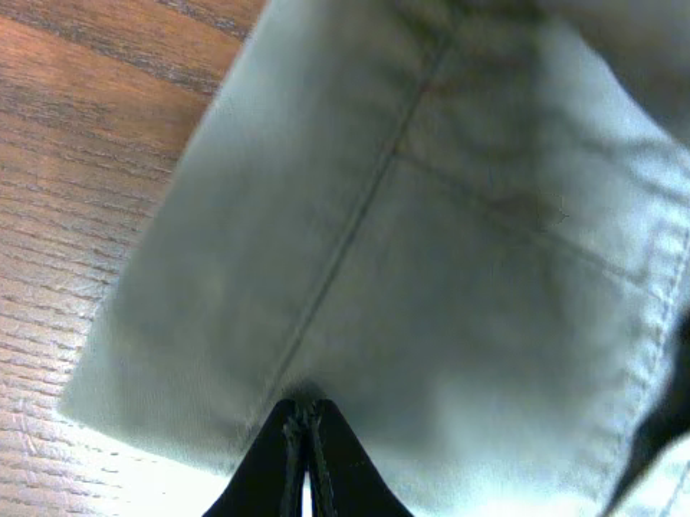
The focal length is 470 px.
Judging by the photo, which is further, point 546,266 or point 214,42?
point 546,266

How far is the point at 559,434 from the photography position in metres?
0.134

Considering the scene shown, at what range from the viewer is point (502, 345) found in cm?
12.6

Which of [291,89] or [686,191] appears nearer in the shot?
[291,89]

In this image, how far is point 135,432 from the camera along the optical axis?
0.114 m

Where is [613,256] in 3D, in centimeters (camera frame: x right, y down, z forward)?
(7.0, -0.1, 12.8)

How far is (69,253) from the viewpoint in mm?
106

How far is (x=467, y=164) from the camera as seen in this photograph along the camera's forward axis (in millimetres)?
116

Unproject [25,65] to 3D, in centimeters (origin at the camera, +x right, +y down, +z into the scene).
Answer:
(-7.1, -4.3, 9.8)

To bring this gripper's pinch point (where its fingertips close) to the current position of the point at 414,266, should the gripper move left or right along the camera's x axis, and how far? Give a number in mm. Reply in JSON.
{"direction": "right", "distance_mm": 26}

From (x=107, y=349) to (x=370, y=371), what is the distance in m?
0.065

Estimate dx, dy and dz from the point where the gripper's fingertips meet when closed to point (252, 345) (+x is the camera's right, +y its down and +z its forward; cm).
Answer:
(-1.4, -1.3, 1.8)

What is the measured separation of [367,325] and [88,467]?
8.2 centimetres

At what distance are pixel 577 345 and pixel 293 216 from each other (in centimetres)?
8.4

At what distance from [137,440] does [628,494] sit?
0.464 ft

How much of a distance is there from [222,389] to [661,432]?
127 mm

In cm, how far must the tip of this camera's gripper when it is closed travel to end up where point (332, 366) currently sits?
2.4

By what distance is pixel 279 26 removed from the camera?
0.346ft

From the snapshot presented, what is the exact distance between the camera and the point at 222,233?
0.109 m

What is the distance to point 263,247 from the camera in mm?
110

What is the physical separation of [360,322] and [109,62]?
0.084 meters

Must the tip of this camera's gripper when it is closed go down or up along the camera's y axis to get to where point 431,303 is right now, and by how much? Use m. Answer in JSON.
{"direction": "up", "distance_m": 0.022}

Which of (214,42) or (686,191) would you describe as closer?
(214,42)

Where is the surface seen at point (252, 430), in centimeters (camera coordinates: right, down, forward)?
(-2.3, 4.3, 11.5)

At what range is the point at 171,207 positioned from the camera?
107 millimetres
